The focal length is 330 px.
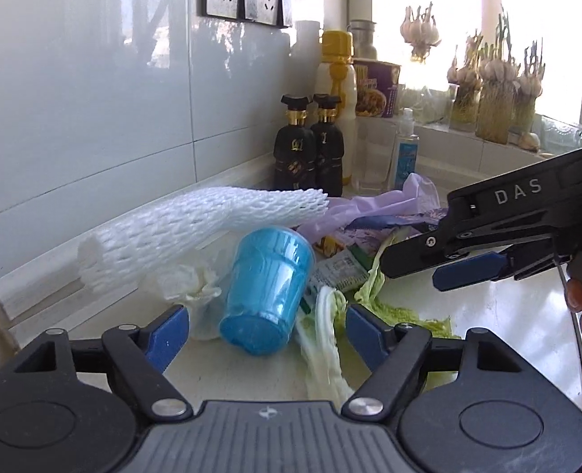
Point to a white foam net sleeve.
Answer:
(198, 228)

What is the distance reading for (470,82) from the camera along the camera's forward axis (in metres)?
0.458

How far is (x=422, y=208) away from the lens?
1.092 ft

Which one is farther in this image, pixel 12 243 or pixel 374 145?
pixel 374 145

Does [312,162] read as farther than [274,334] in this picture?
Yes

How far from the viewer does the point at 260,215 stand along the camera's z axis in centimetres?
24.1

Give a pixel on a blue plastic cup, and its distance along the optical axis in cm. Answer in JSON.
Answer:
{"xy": [265, 287], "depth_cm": 21.0}

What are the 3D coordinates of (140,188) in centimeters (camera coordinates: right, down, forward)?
(-14.4, -4.6, 29.1)

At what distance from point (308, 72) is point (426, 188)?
0.285m

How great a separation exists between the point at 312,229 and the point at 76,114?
23.6cm

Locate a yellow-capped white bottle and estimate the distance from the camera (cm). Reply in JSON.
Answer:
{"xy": [337, 85], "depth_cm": 44.1}

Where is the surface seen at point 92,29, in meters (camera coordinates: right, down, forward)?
(-0.159, -0.167, 0.192)

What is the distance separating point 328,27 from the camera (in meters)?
0.512

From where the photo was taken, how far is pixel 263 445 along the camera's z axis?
0.049m

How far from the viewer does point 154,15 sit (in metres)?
0.236

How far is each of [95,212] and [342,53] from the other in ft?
1.298

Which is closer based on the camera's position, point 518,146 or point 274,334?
point 274,334

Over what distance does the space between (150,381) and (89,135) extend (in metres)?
0.241

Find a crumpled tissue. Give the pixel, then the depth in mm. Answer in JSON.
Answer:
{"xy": [189, 284], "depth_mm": 227}

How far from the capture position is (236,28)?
13.09 inches

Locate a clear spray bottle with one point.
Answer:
(404,148)

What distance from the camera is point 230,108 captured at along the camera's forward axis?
371 mm

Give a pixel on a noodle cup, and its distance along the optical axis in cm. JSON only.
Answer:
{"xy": [377, 85], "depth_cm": 50.9}
